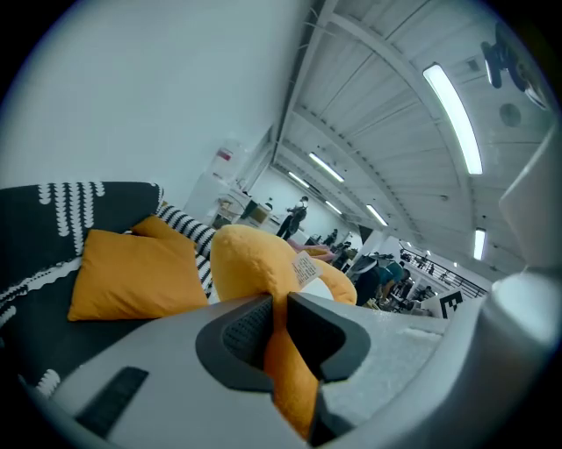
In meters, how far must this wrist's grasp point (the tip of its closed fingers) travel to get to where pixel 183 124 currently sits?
1.167

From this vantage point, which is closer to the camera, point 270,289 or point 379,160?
point 270,289

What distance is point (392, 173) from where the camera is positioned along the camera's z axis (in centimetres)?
242.5

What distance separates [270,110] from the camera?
1854 millimetres

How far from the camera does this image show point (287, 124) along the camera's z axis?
9.966ft

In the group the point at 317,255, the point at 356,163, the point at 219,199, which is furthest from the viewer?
the point at 356,163

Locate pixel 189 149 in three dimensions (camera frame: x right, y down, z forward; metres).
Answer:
(-0.773, -0.662, 0.891)

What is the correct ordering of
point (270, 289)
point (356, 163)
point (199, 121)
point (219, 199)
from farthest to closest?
point (356, 163)
point (219, 199)
point (199, 121)
point (270, 289)

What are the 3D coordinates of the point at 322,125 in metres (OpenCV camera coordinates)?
(0.901, -2.247, 2.428)

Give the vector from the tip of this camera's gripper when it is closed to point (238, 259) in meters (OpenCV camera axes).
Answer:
(-0.045, -0.026, 0.001)

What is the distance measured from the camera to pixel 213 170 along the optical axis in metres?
1.386

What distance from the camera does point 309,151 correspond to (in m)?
4.204

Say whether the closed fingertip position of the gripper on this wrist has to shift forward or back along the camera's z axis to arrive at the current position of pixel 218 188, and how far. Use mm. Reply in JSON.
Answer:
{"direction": "forward", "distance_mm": 1278}

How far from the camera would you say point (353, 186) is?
4.404 m

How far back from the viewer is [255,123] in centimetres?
174.5

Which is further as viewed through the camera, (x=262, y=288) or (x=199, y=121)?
(x=199, y=121)

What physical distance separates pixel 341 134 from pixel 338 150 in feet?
2.243

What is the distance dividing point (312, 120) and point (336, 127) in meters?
0.551

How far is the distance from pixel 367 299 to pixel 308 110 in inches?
158.18

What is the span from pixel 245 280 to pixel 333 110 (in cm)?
310.4

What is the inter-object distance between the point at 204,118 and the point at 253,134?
1437mm

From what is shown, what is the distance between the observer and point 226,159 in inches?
53.61

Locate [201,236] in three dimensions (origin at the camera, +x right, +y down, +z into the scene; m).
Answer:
(-0.579, 0.060, 0.882)

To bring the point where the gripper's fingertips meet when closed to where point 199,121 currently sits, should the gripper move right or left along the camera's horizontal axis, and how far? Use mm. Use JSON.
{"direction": "left", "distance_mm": 642}

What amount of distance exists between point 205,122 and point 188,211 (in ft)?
3.321

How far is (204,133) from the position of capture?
930 millimetres

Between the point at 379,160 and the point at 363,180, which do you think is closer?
the point at 379,160
